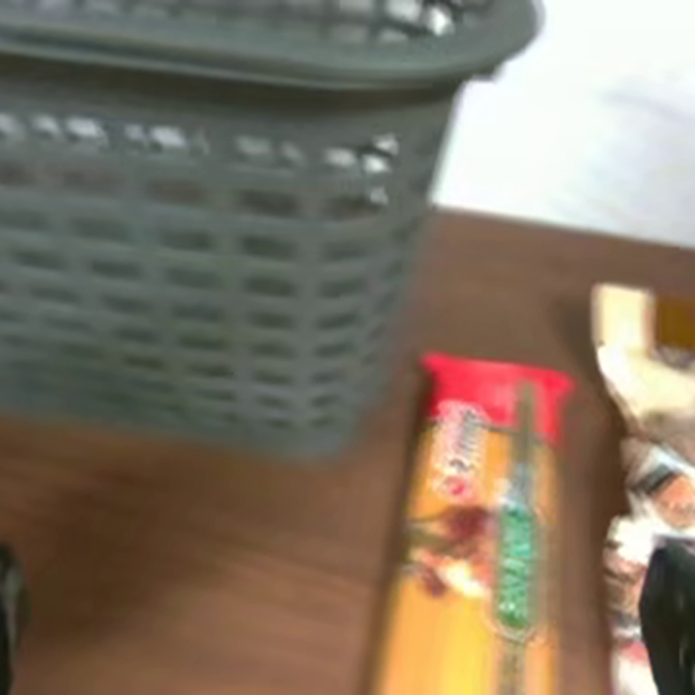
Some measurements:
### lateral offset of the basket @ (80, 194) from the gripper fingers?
Left: 104 mm.

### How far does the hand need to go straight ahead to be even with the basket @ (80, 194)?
182 mm.

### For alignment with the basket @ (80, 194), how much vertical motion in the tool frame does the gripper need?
Up: 22 mm.

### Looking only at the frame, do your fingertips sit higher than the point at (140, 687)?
Yes.

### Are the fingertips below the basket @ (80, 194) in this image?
Yes.

